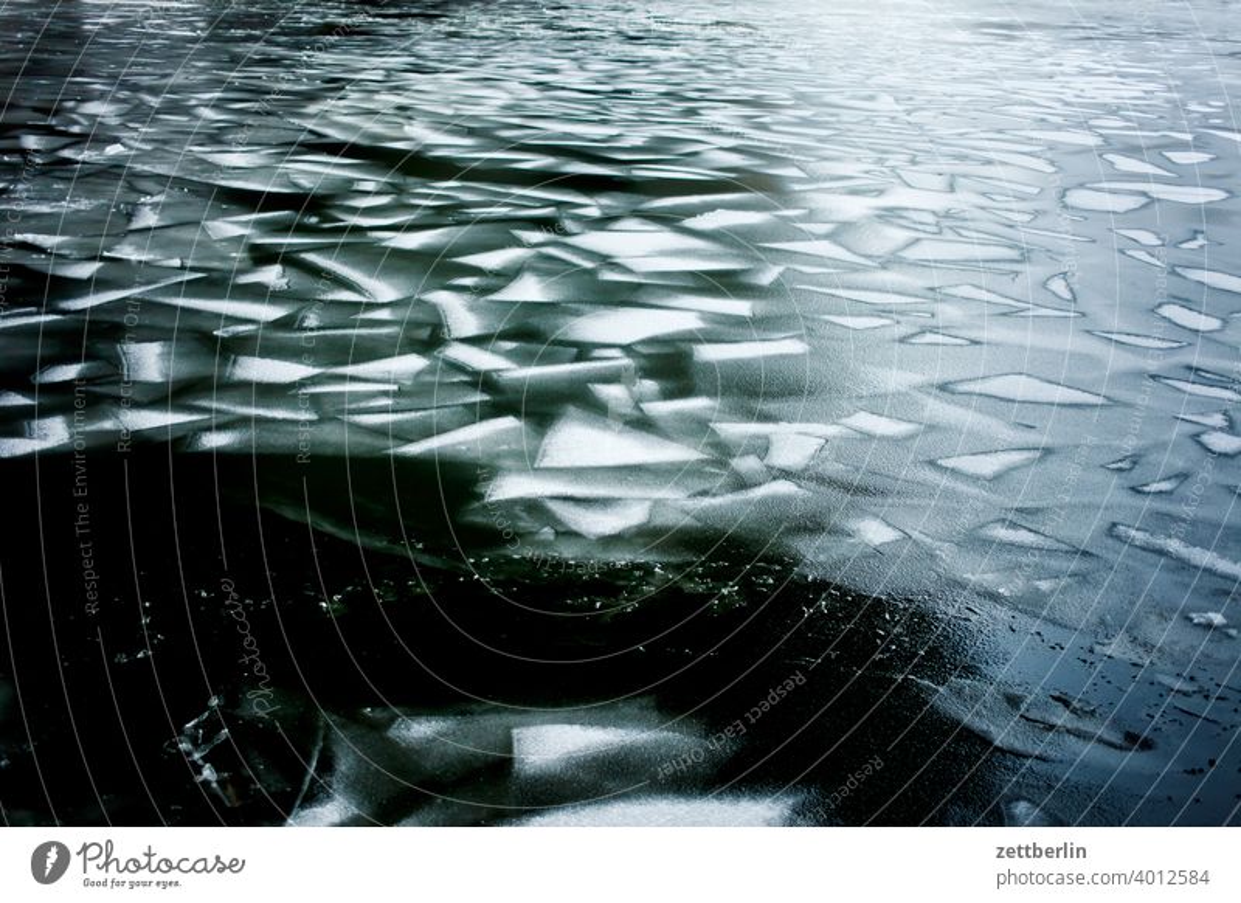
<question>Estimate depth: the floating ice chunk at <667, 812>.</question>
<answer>4.02 m</answer>
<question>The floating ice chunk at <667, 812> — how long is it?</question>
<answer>0.61 m</answer>
